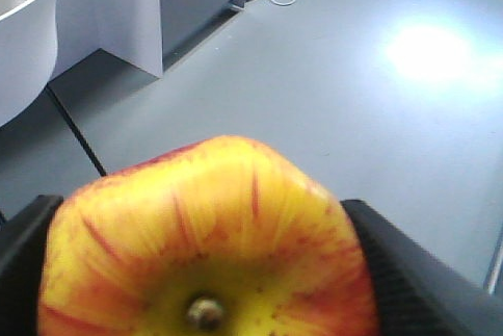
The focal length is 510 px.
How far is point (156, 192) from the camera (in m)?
0.093
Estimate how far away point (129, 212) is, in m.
0.092
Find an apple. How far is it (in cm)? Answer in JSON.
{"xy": [206, 258], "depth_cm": 9.1}
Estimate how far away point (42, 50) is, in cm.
107.6
